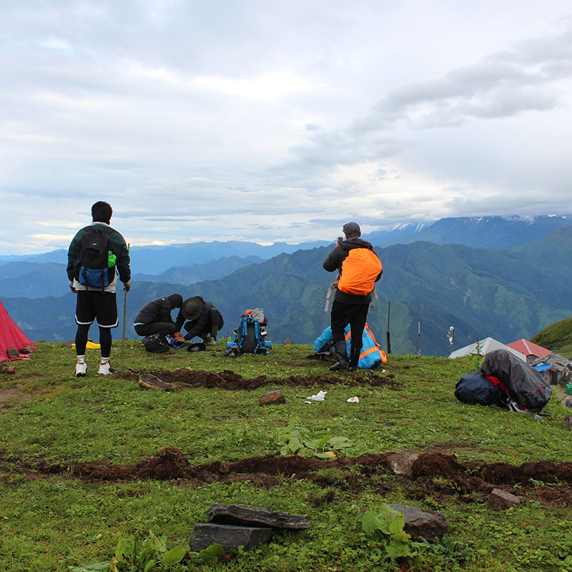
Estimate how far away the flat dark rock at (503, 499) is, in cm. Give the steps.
Opposite edges: (492, 490), (523, 501)
True size ≈ 30.9 cm
Apparent size = √((523 - 492)² + (501 - 490)²) = 33 px
Focal length ≈ 460 px
Distance = focal length × true size / apparent size = 460 × 30.9 / 33 = 430.7 cm
